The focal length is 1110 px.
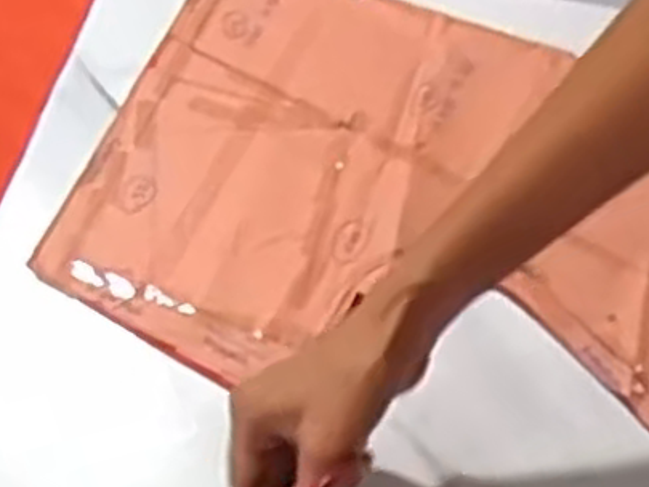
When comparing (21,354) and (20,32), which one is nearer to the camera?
(21,354)

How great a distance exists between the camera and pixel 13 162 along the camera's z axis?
698 millimetres

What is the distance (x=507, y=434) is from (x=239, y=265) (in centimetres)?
18.2

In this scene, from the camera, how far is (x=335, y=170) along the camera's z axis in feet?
2.321

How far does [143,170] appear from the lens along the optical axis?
694 millimetres

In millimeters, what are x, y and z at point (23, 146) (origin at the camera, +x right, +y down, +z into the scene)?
(-194, -63, 707)

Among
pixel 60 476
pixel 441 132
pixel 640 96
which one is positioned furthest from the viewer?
pixel 441 132

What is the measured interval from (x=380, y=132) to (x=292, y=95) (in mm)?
64

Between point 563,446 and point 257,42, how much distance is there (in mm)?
335

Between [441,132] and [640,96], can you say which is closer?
[640,96]

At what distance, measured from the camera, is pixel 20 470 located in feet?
1.918

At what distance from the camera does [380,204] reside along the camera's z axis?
690 mm

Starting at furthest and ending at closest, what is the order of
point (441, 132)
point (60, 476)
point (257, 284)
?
point (441, 132)
point (257, 284)
point (60, 476)

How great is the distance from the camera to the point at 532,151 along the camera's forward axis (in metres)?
0.487

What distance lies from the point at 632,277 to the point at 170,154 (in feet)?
0.939

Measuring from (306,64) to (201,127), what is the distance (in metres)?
0.088

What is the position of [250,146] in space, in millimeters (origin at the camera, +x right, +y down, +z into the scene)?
(-47, -62, 714)

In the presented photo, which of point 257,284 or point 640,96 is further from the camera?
point 257,284

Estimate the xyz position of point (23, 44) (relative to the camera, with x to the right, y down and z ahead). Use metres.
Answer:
(-0.205, -0.137, 0.752)

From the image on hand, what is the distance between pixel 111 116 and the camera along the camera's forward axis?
719 millimetres

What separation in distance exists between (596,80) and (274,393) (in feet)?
0.632

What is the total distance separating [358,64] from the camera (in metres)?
0.757

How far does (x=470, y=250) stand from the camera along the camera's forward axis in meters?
0.498
